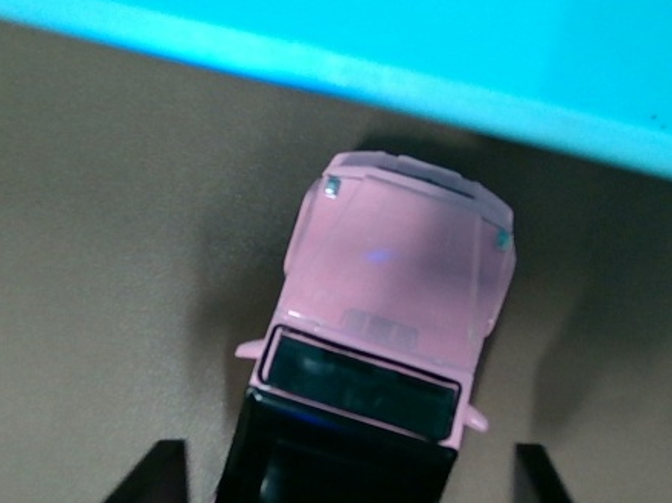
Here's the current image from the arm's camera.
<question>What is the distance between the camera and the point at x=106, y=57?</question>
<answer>Approximately 6.4 inches.</answer>
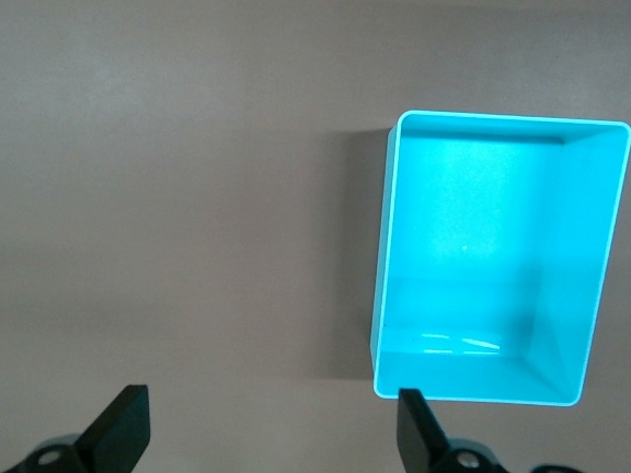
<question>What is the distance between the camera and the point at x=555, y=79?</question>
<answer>Approximately 18.3 inches.</answer>
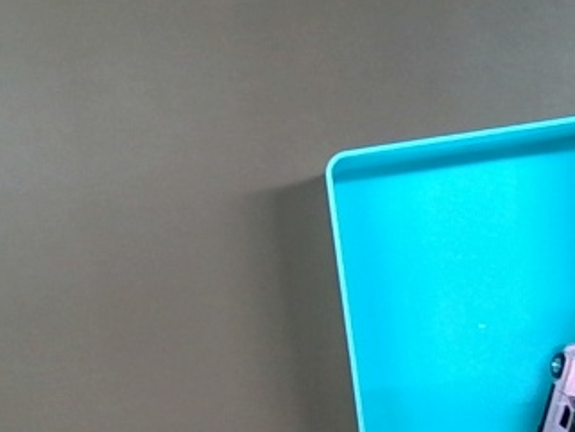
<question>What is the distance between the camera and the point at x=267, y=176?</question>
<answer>Approximately 20.0 inches.</answer>
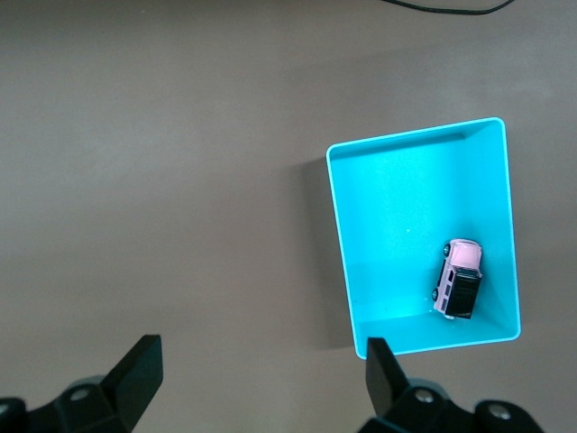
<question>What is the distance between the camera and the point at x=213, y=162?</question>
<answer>Approximately 20.6 inches.</answer>
